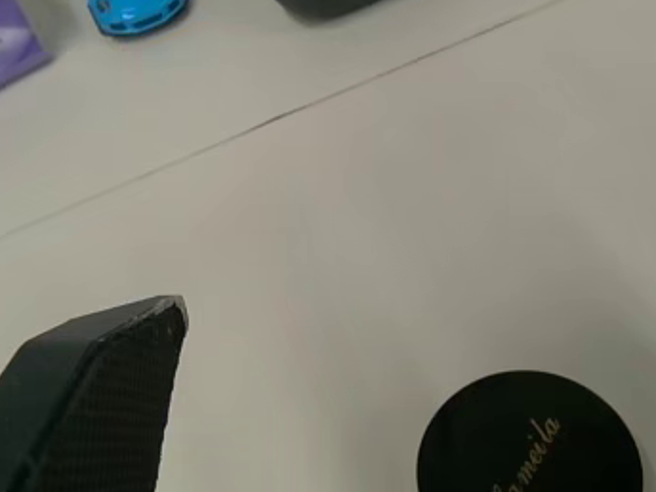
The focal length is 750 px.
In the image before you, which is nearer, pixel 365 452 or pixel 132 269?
pixel 365 452

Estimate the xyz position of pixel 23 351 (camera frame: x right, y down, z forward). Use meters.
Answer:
(-0.030, 0.011, 0.076)

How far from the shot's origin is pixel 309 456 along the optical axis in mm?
198

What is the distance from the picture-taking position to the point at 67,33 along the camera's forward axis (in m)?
0.376

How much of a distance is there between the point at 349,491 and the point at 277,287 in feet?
0.248

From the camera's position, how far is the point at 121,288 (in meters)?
0.258

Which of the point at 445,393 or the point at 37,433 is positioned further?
the point at 445,393

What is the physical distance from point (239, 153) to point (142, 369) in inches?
8.35

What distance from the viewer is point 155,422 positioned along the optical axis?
3.52 inches

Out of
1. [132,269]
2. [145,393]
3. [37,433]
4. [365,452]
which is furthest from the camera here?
[132,269]

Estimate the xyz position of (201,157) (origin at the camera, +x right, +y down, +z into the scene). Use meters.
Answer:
(-0.048, -0.034, 0.294)

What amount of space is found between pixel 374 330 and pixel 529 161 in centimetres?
8.5

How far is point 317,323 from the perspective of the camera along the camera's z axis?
229 millimetres

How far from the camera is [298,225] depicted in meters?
0.259

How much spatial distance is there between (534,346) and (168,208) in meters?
0.142

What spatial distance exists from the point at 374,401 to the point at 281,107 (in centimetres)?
14.2

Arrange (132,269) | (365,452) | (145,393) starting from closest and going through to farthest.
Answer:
(145,393)
(365,452)
(132,269)

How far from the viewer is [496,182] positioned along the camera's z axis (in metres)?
0.253

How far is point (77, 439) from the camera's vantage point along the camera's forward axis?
68mm

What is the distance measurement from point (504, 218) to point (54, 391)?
0.632 feet

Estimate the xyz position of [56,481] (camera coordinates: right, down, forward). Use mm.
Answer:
(-23, 20, 64)

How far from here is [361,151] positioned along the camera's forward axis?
0.911 ft
